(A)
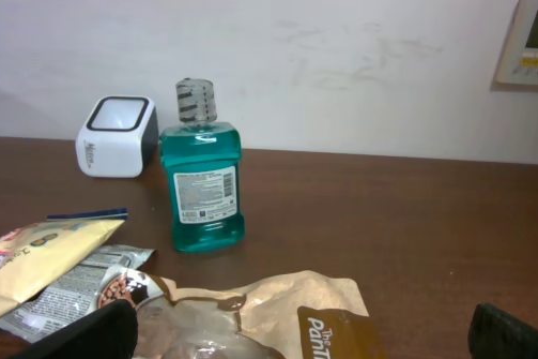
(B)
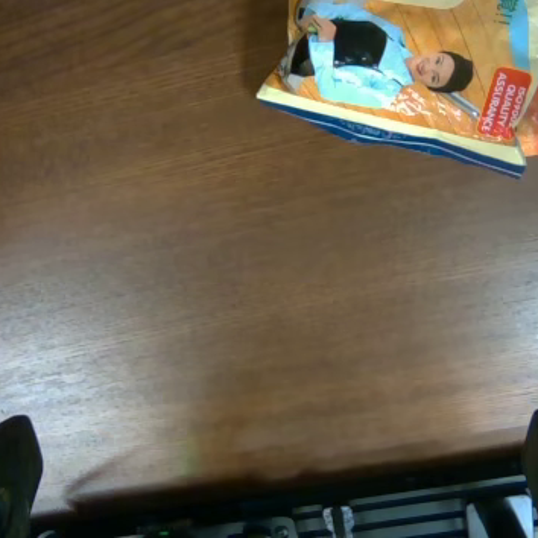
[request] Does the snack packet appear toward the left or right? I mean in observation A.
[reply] left
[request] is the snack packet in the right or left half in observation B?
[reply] right
